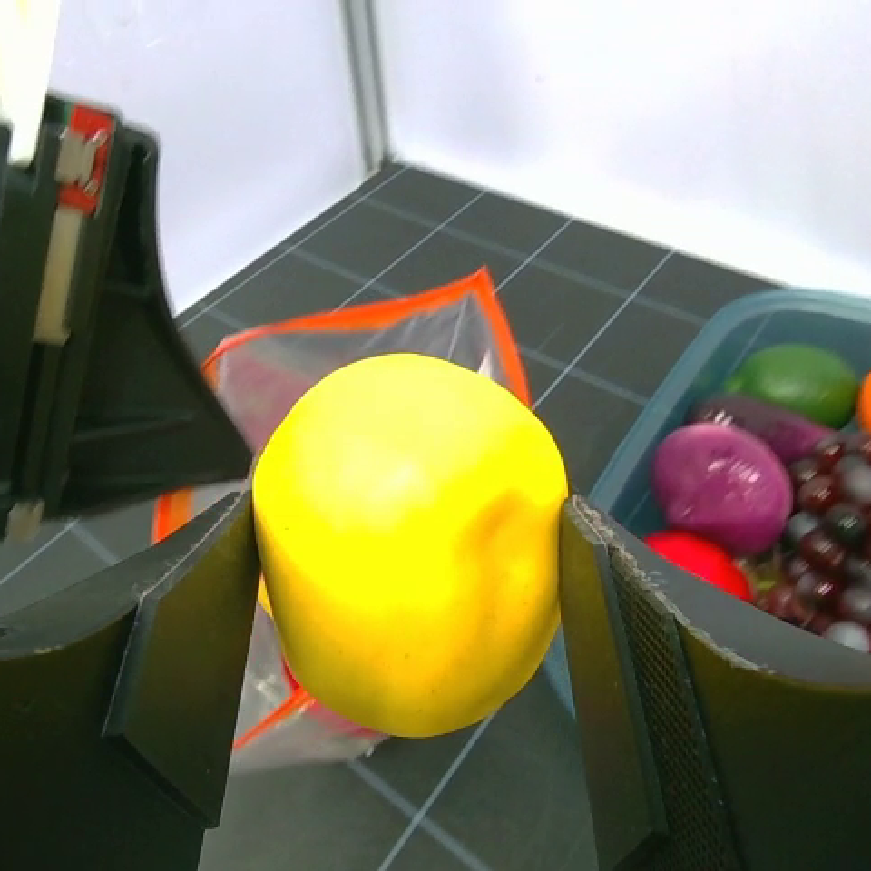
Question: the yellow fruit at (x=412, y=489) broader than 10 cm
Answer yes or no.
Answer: no

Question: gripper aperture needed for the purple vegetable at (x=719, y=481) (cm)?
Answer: 7.3 cm

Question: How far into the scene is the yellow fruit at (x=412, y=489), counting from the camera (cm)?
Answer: 12.5 cm

